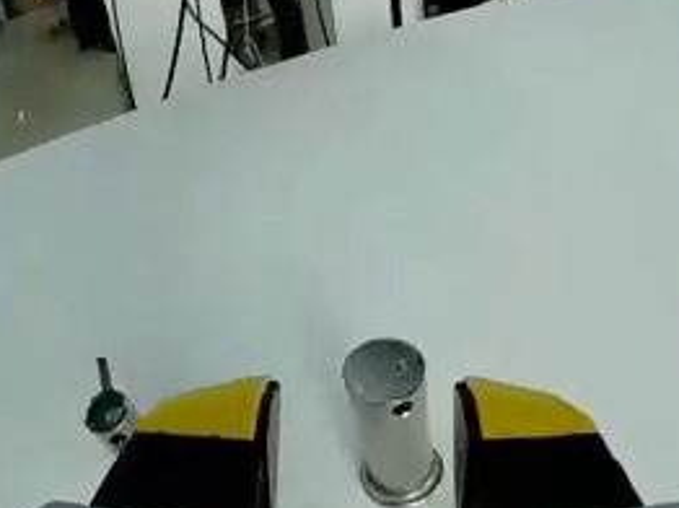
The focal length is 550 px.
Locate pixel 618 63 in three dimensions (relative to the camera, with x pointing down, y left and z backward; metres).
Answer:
(-0.137, -0.216, -0.365)

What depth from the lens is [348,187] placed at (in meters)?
0.294

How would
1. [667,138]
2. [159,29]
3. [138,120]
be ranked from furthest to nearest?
[159,29] > [138,120] > [667,138]

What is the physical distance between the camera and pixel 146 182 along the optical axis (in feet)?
1.073

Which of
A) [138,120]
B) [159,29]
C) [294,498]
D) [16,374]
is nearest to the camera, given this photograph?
[294,498]

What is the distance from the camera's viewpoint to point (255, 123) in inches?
14.43

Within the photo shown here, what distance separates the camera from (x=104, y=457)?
0.604 feet

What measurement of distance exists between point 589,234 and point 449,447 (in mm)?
125

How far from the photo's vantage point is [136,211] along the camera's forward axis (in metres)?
0.304

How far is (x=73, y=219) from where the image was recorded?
30.6 cm

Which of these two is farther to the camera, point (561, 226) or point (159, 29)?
point (159, 29)

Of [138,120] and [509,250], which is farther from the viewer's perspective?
[138,120]

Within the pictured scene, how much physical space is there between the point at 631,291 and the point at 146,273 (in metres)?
0.223

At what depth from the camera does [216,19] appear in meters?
1.798

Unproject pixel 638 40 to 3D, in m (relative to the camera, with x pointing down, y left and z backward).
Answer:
(-0.171, -0.259, -0.393)

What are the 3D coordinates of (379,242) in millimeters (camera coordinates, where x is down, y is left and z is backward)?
(-5, -19, -257)

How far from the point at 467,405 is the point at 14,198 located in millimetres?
346

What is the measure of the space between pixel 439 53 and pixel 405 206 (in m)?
0.204

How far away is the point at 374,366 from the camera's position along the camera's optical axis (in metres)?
0.128

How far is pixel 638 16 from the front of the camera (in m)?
0.435

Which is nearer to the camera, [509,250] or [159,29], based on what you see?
[509,250]

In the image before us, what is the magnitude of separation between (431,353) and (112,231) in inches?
7.46

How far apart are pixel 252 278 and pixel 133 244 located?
7.7 centimetres
